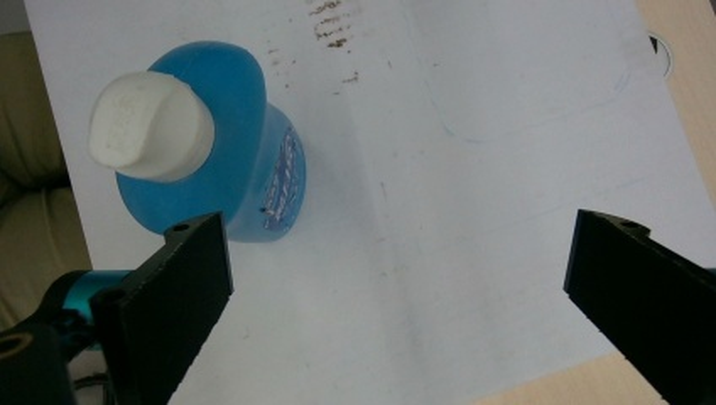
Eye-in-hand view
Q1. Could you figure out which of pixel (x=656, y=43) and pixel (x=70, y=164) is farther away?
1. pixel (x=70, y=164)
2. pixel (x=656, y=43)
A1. 2

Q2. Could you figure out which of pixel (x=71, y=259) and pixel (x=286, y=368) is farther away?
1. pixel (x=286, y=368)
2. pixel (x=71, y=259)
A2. 2

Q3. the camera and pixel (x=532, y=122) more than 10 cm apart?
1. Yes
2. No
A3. 1

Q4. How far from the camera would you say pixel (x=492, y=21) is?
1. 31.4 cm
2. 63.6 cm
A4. 1

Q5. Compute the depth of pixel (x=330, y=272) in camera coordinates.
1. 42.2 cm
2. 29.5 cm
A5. 2

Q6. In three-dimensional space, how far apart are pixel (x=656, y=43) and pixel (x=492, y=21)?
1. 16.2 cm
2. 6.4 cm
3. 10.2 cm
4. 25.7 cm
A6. 1

